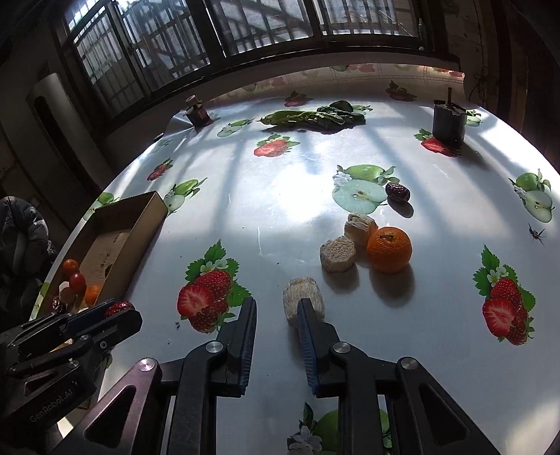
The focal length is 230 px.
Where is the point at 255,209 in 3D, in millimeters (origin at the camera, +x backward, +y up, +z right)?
(-247, 20, -27)

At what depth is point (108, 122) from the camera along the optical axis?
1.466 meters

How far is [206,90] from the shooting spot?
1.120 m

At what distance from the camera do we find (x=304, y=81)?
50.7 centimetres

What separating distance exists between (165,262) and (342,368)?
0.222 m

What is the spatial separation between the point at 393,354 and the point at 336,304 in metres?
0.056

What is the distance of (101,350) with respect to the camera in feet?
0.290

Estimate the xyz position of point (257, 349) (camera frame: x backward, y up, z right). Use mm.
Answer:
(-143, -86, -16)

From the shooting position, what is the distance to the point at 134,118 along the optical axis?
4.232ft

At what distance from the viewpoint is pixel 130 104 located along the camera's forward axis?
4.676 ft

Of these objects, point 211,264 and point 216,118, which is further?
point 216,118

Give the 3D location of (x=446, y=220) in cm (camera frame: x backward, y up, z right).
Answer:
(-17.4, 1.1, 16.1)

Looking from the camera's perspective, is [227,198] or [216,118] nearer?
[227,198]

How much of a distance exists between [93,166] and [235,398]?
80.87 inches

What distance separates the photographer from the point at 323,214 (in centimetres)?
21.7

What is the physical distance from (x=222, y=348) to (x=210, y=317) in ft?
0.353

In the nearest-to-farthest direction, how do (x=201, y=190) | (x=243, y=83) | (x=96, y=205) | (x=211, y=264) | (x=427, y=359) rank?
(x=427, y=359), (x=211, y=264), (x=201, y=190), (x=96, y=205), (x=243, y=83)

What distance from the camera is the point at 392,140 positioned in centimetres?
29.0

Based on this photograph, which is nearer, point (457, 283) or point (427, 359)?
point (427, 359)

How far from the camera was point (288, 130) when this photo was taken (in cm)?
38.7

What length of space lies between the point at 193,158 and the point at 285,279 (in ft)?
1.137

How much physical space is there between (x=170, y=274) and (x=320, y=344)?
0.623 ft

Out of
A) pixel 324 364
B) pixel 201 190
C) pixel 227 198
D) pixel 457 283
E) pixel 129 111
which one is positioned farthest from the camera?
pixel 129 111
